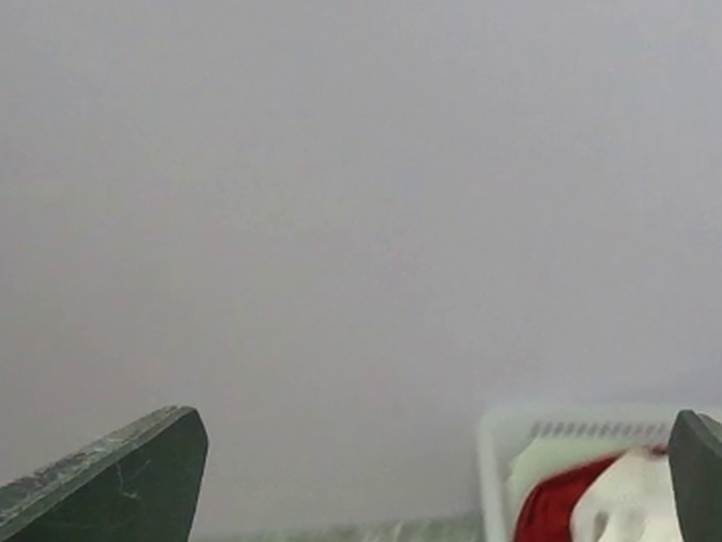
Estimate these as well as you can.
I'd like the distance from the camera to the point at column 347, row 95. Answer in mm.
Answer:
616 millimeters
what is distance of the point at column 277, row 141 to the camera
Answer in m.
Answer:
0.626 meters
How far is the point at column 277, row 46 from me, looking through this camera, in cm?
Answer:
60.1 centimeters
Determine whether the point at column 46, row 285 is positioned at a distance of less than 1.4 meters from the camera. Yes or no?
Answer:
Yes
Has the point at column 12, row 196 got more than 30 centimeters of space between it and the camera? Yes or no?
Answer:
Yes
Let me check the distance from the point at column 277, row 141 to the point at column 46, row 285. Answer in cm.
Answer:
20.0 centimeters
